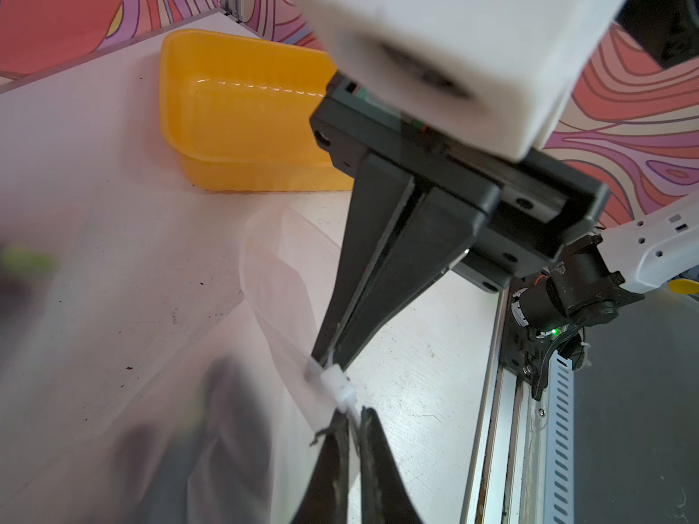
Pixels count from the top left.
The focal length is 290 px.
[request] Is it the case that the spot at pixel (388, 225) is closer to the camera than the spot at pixel (582, 300)? Reply YES or NO.
[reply] YES
[request] I'm wondering how far the spot at pixel (477, 174) is from the spot at pixel (397, 378). Use meters. Roughly is fine. Tell me briefly.
[reply] 0.29m or so.
[request] Which is farther from the spot the photo was taken from, the spot at pixel (198, 289) or the spot at pixel (424, 203)? Tell me briefly.
[reply] The farther one is the spot at pixel (198, 289).
[request] Depth reading at the spot at pixel (104, 473) (meters)? Roughly is fine. Tell me briefly.
[reply] Roughly 0.24m from the viewpoint.
